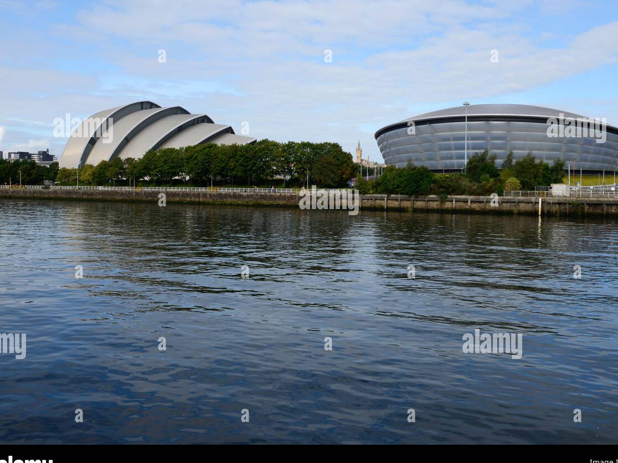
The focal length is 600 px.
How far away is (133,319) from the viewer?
712 inches

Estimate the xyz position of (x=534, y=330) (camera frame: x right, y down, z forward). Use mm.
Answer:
(6434, 2834, 16945)

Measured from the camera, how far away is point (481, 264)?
3100cm

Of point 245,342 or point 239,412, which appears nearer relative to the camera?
point 239,412

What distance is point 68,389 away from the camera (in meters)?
12.1

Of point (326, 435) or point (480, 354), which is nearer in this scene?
point (326, 435)

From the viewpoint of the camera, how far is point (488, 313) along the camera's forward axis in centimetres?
1906

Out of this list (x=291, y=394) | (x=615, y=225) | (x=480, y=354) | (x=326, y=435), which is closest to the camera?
(x=326, y=435)

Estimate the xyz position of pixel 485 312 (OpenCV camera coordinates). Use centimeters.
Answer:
(572, 262, 1922)

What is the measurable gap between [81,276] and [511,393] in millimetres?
19693

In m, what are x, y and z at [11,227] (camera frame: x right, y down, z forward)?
(-25.33, -0.33, 51.91)

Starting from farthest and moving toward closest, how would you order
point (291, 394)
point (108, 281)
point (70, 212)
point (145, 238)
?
point (70, 212) > point (145, 238) > point (108, 281) > point (291, 394)

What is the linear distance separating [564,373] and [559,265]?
19.8 meters

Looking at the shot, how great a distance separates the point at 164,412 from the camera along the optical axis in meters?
10.9

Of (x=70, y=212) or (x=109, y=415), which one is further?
(x=70, y=212)

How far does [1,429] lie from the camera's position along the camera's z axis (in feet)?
33.4

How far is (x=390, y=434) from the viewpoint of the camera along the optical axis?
33.0ft

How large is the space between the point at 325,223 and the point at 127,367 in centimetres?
5206

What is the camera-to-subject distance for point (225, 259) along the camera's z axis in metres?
32.6

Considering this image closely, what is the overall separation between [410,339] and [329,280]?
10156 mm

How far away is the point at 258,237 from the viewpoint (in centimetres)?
4650

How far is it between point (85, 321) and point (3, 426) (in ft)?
25.2

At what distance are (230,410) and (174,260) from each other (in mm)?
21703
